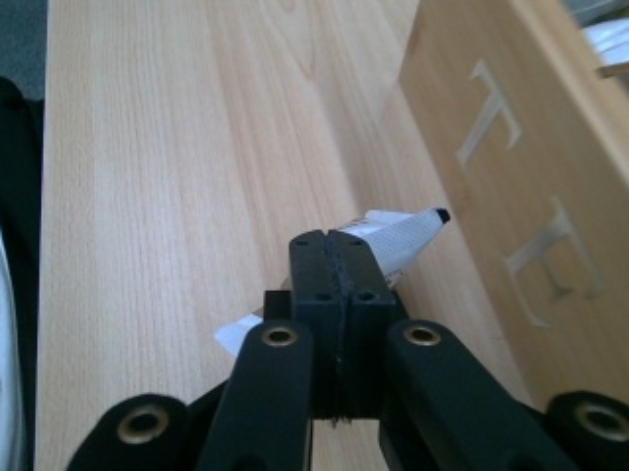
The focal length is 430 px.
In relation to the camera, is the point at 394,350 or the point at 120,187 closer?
the point at 394,350

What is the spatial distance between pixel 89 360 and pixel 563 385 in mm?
152

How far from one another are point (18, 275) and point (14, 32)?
1.220 meters

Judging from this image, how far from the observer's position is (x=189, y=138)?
0.612ft

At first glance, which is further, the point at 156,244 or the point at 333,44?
the point at 333,44

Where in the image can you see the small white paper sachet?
(396, 236)

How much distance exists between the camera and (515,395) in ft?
0.476

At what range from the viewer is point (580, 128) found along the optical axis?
0.343 feet

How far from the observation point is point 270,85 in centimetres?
20.1

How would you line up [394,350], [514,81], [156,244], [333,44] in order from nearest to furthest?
1. [394,350]
2. [514,81]
3. [156,244]
4. [333,44]

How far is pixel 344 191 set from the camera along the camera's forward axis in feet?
0.582

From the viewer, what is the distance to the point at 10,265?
0.212 metres

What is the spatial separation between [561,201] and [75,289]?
6.36 inches

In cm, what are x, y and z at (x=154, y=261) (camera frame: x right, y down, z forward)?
(-6.2, 1.0, 16.1)

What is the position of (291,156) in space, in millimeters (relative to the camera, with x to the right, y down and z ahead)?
(-10, -34, 184)

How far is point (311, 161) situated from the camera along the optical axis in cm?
18.3

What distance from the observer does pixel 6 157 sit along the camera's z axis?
24.6 centimetres

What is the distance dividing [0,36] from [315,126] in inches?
51.31
